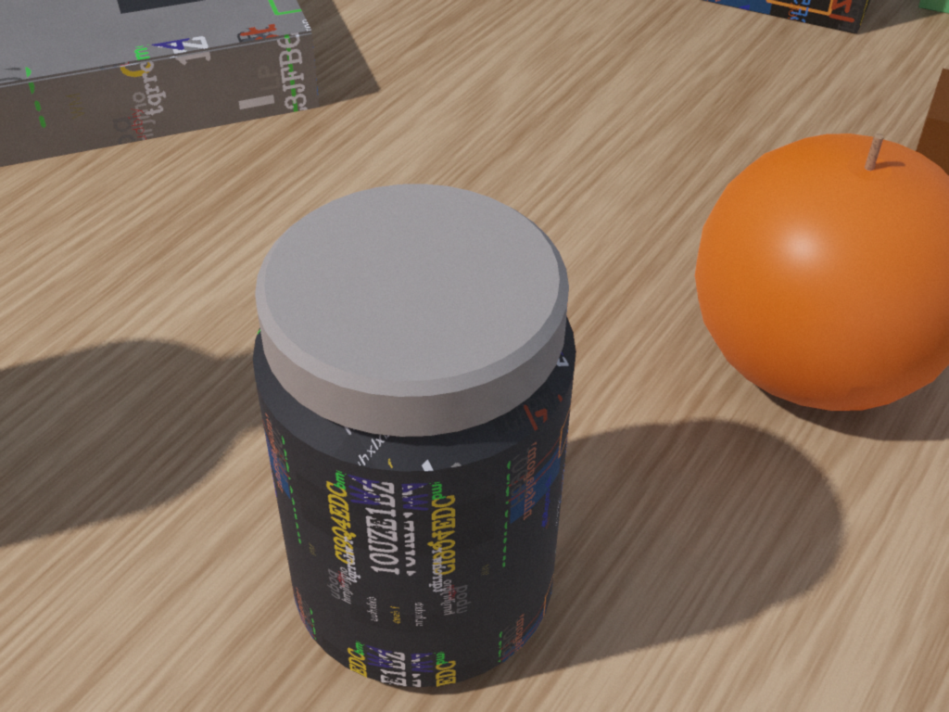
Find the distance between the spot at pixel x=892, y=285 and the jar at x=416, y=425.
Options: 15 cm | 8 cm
15 cm
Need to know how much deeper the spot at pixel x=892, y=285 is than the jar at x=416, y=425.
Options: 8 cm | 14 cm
8 cm
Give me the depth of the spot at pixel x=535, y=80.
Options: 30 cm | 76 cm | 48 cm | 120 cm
48 cm
